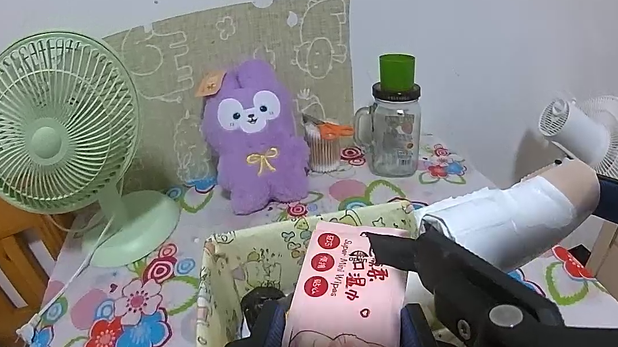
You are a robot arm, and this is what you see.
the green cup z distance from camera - 466 mm.
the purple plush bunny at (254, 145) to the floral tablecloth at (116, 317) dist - 291 mm.
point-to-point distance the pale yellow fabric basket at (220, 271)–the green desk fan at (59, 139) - 222 mm.
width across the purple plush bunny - 132 mm.
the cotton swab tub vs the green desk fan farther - The cotton swab tub.
